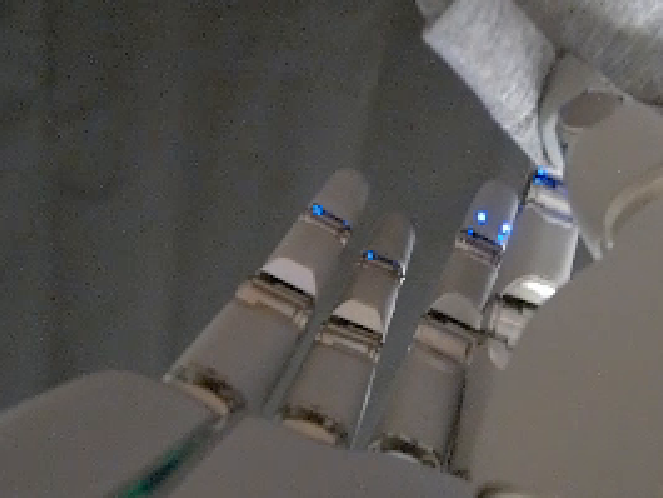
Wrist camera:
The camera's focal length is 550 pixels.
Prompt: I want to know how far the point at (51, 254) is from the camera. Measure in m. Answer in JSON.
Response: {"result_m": 0.448}

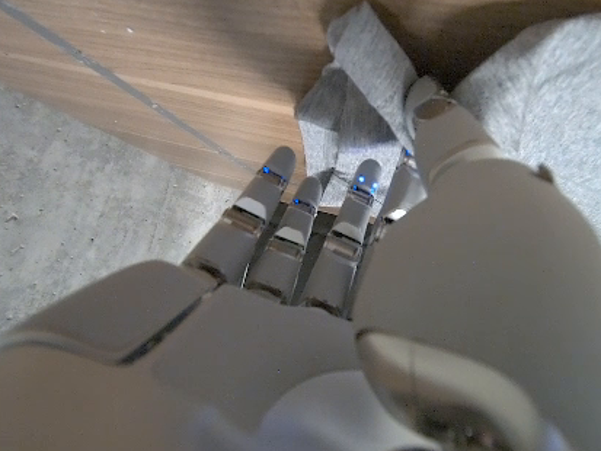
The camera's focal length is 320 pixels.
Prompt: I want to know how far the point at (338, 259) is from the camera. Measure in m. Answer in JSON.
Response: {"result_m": 0.125}

